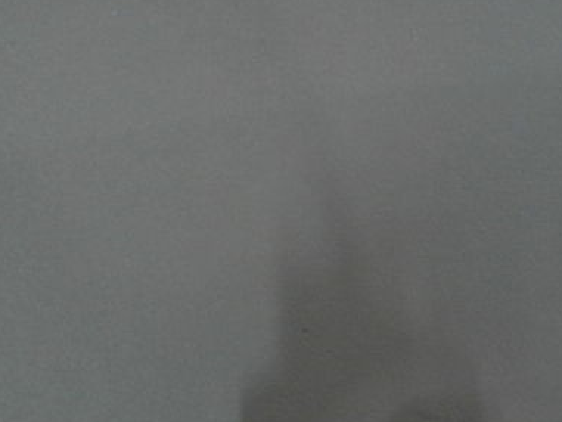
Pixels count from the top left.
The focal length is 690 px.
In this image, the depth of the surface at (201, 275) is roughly 17.2 centimeters.
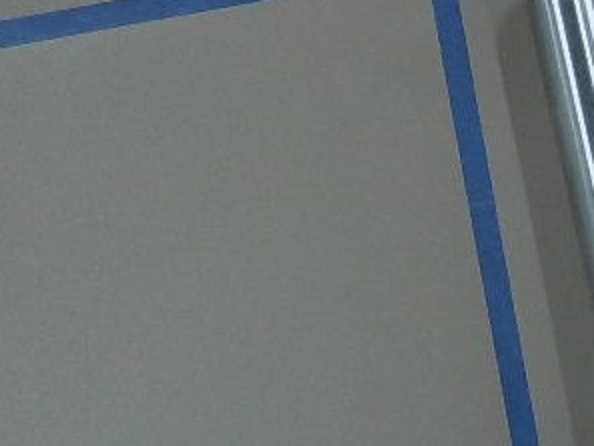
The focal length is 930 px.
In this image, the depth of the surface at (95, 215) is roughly 35.5 centimeters.
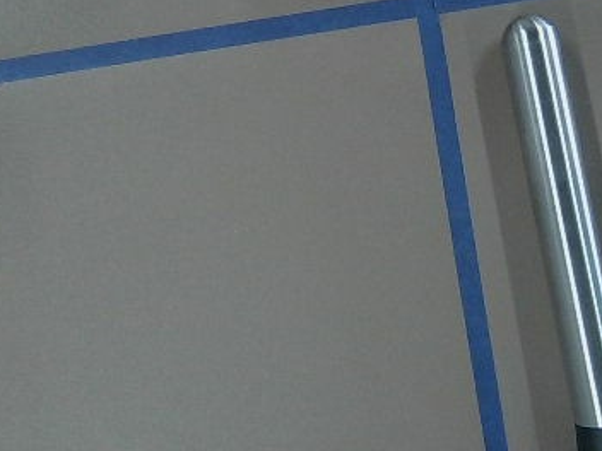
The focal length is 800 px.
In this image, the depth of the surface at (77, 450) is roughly 36.4 centimeters.
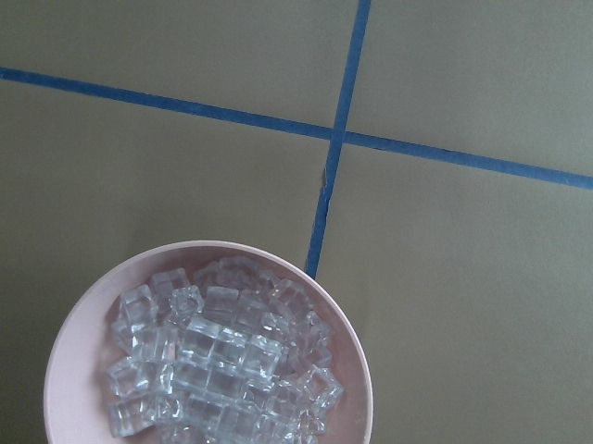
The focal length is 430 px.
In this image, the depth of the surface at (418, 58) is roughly 35.3 centimeters.
